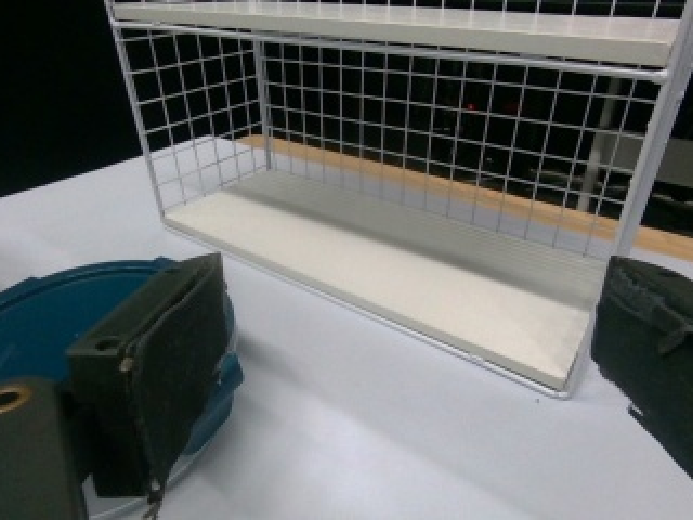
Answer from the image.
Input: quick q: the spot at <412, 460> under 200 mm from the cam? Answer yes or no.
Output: no
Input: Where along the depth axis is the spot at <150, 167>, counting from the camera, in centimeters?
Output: 46.3 cm
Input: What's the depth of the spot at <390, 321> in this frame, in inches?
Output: 13.6 in
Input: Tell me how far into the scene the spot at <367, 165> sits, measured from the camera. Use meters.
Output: 0.603 m
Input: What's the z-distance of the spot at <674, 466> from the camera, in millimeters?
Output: 242 mm
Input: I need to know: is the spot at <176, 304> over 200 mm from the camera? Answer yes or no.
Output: no
